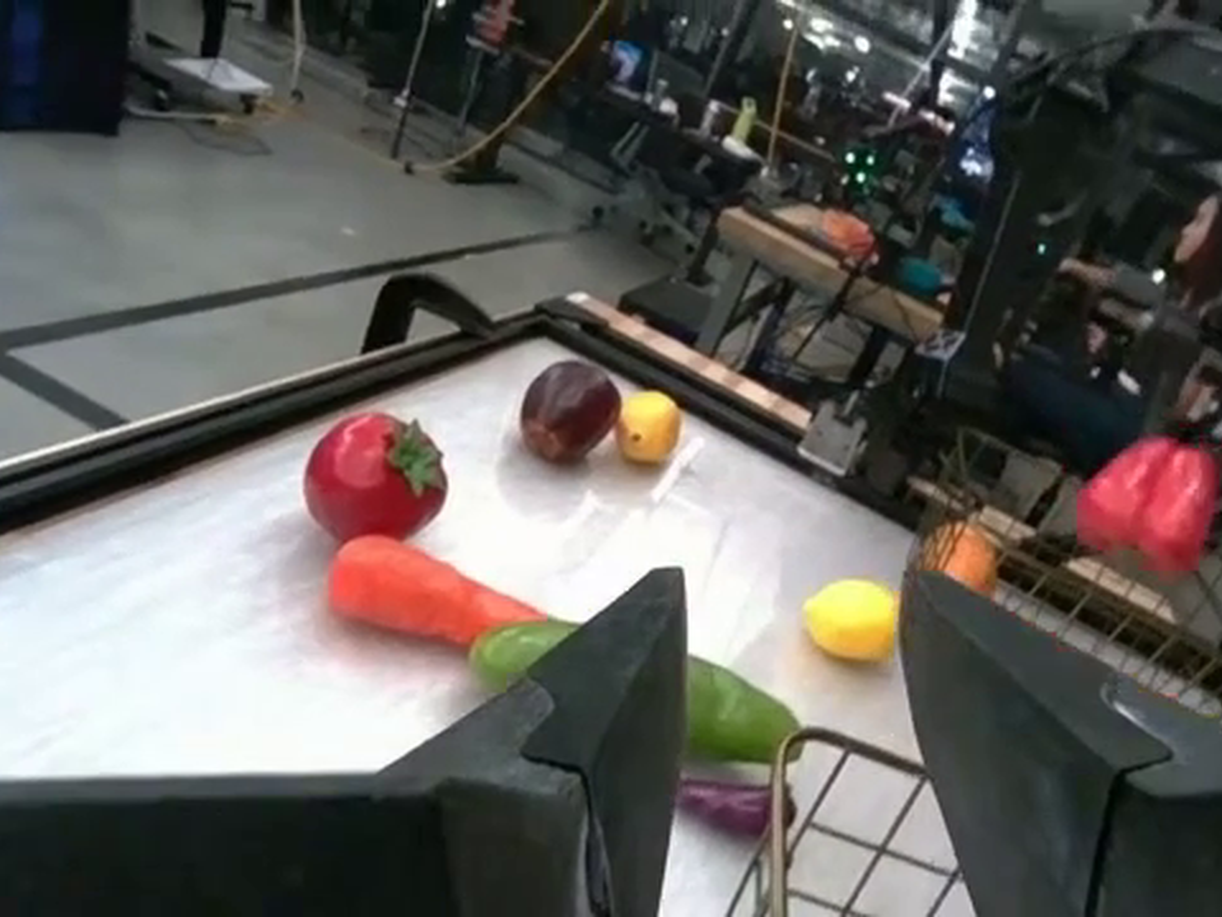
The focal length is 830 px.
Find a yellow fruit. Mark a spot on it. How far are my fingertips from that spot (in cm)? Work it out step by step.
Where the fingertips would meet: at (795, 610), depth ≈ 11.0 cm
Yellow fruit: at (849, 612), depth ≈ 53.0 cm
Ahead = object depth − fingertip depth = 53.0 − 11.0 = 42.0 cm
Right of the fingertips ≈ 7.3 cm
Down from the fingertips ≈ 7.5 cm
Distance = √(ahead² + right² + down²) = √(42.0² + 7.3² + 7.5²) = 43.3 cm
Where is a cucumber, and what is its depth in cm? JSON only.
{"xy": [742, 724], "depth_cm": 38.7}
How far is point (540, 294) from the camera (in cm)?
327.5
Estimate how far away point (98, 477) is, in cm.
38.6
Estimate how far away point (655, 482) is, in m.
0.64
